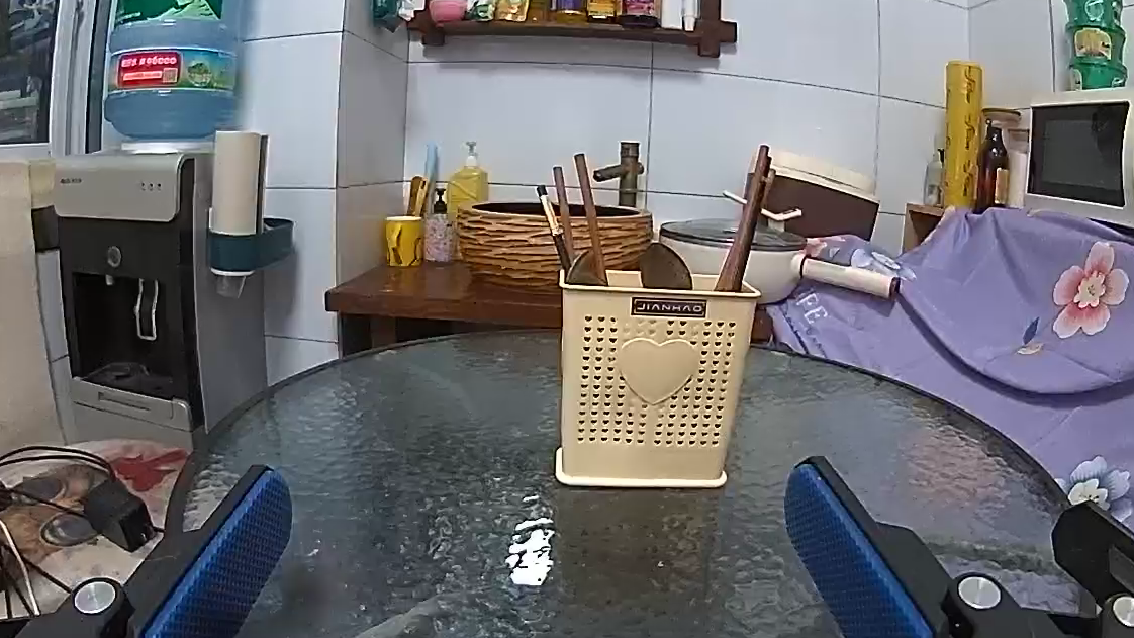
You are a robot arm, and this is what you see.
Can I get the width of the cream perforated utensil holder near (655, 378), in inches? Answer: 5.2 inches
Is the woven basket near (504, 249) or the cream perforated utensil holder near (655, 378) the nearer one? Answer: The cream perforated utensil holder
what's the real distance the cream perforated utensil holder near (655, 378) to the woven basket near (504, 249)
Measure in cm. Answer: 68.4 centimeters
